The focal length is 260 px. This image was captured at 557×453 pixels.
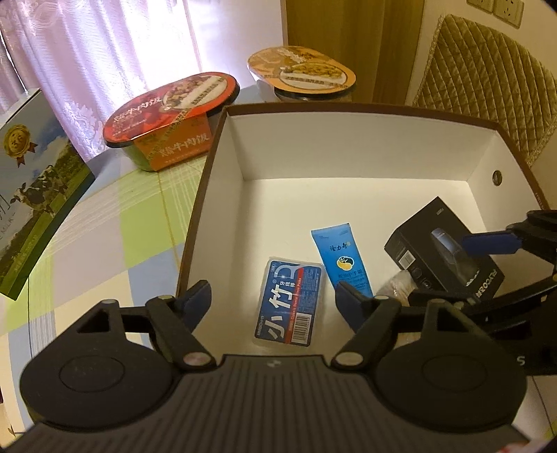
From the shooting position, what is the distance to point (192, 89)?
0.327 metres

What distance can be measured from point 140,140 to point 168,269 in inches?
6.56

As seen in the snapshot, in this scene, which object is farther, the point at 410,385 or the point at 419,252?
the point at 419,252

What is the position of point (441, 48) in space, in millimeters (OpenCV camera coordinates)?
(466, -481, 484)

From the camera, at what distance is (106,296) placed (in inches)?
10.43

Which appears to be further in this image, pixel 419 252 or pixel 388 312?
pixel 419 252

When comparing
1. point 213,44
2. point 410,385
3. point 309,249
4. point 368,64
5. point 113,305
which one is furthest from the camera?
point 213,44

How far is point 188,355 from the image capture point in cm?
6.2

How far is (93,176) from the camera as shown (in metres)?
0.373

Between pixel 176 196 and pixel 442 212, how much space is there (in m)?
0.335

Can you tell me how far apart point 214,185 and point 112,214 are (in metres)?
0.221

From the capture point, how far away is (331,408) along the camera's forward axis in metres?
0.044

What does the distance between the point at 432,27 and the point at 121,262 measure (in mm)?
954

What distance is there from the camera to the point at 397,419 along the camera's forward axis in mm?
37

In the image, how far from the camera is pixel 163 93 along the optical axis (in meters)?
0.333

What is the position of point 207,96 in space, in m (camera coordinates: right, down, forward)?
(-0.088, -0.168, 0.311)

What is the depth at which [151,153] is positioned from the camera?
323mm
